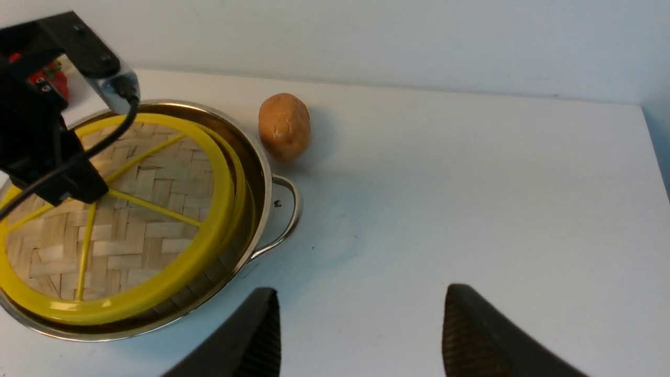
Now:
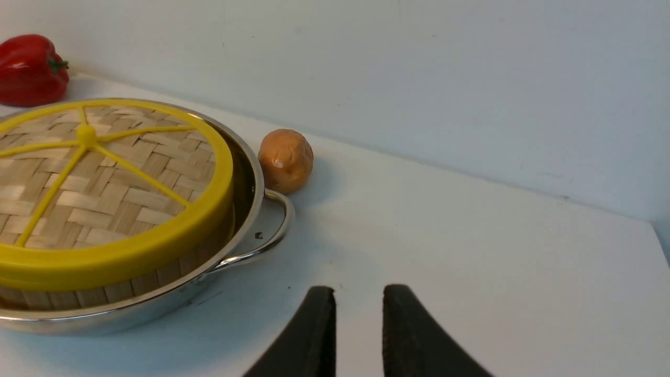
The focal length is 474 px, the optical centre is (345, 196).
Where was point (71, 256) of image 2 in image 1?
[122, 300]
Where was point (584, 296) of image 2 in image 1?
[577, 198]
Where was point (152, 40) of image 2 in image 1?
[115, 26]
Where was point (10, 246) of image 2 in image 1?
[71, 302]
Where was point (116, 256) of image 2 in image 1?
[157, 290]
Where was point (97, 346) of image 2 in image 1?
[167, 343]
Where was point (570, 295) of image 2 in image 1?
[563, 201]
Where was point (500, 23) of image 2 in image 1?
out of view
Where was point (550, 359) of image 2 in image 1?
[545, 269]
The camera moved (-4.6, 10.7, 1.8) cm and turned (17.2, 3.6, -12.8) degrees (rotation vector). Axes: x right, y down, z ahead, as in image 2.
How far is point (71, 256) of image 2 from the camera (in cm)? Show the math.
Match in image 1: (122, 300)
Lens distortion: small
Without the rotation = (122, 300) rotated by (-17.2, -3.6, 12.8) degrees = (21, 404)
Shift in y = 404 - 256 = 148 px
Pixels from centre = 404 - 196 = 208 px
Depth = (focal length × move down - pixels from centre × move ahead) / shift = (474 × 10.7 - 208 × 1.8) / 148 = (5071.8 - 374.4) / 148 = 4697.4 / 148 = 31.7 cm
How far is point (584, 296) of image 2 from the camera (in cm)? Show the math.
Match in image 1: (577, 198)
Lens distortion: small
Without the rotation = (577, 198) rotated by (-17.2, -3.6, 12.8) degrees = (532, 393)
Shift in y = 393 - 296 = 97 px
Pixels from centre = 393 - 196 = 197 px
Depth = (focal length × move down - pixels from centre × move ahead) / shift = (474 × 10.7 - 197 × 1.8) / 97 = (5071.8 - 354.6) / 97 = 4717.2 / 97 = 48.6 cm
